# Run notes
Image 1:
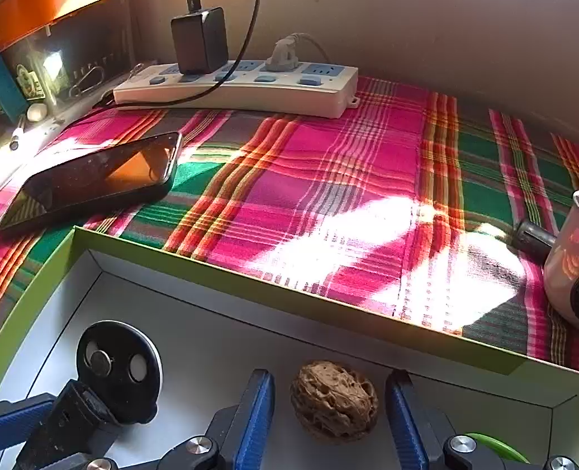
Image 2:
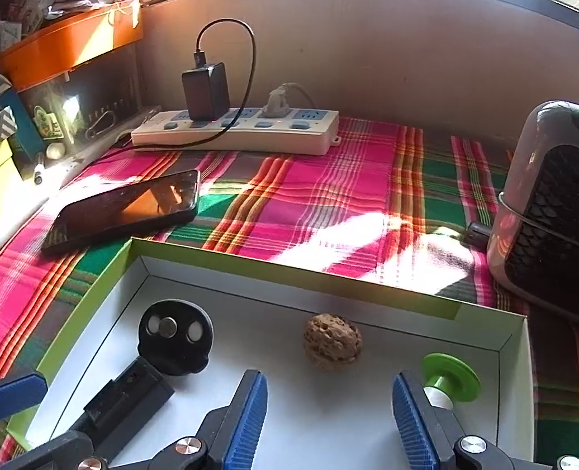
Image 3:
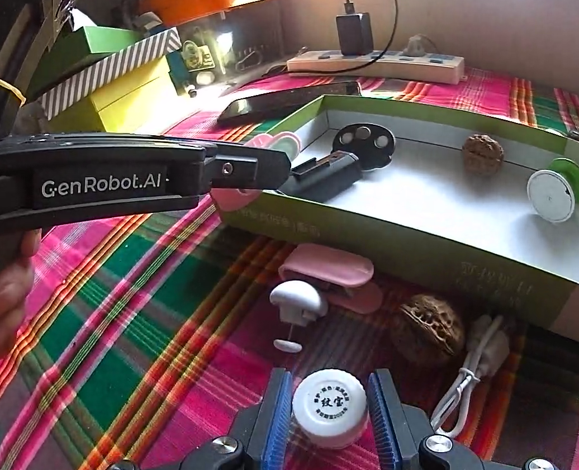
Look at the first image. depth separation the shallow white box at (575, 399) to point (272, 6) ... 28.3 centimetres
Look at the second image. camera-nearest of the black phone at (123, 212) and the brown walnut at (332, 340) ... The brown walnut
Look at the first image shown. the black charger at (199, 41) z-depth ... 28.7 centimetres
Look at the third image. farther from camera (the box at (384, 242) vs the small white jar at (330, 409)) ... The box
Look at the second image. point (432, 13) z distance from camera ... 33.9 centimetres
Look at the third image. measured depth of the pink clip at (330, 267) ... 15.1 centimetres
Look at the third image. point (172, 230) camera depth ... 24.6 centimetres
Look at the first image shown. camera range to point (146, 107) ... 32.8 centimetres
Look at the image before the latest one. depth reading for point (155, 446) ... 14.2 centimetres
